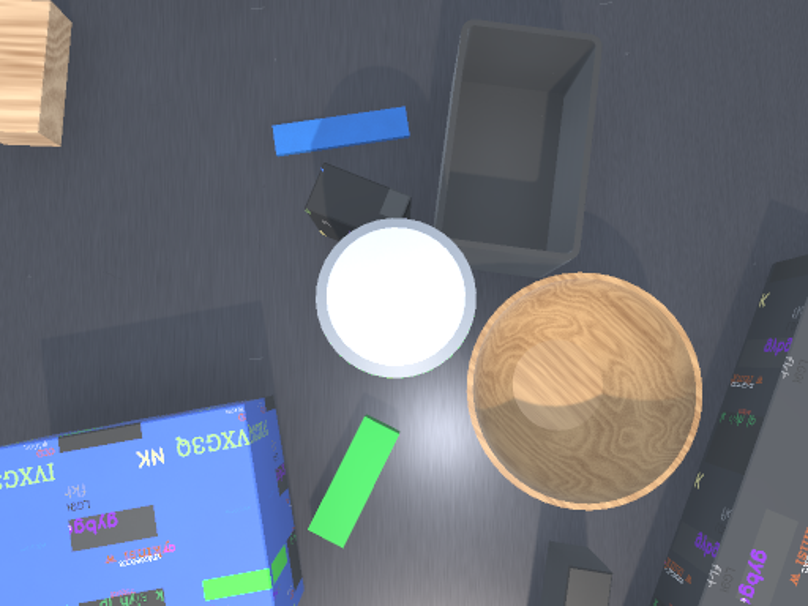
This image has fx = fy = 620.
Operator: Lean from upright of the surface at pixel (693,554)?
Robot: around 0°
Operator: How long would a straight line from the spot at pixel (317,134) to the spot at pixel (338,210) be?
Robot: around 0.082 metres
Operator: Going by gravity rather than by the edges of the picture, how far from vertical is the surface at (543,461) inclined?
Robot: around 33°
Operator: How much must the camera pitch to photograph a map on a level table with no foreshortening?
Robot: around 5°
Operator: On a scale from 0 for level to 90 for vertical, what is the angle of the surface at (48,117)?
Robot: around 90°
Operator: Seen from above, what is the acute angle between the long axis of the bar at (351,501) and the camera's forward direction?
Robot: around 27°
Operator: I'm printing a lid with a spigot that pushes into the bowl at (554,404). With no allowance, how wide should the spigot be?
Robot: around 0.100 metres
